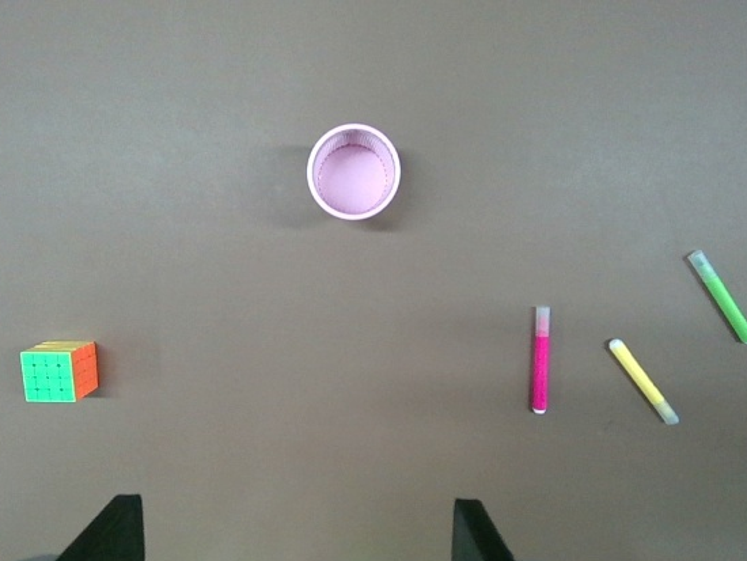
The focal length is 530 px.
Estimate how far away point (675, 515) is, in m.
0.675
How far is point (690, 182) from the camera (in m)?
0.593
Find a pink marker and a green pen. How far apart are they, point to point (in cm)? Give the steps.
Pink marker: at (542, 311), depth ≈ 62.5 cm
Green pen: at (700, 264), depth ≈ 60.5 cm
Gap across the image ≈ 18.4 cm
Depth gap = 62.5 - 60.5 = 2.0 cm
Total distance = sqrt(gap across the image^2 + depth gap^2) = sqrt(18.4^2 + 2.0^2) = 18.5 cm
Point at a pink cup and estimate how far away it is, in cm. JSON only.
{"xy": [352, 170], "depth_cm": 59.8}
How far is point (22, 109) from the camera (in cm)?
60.1
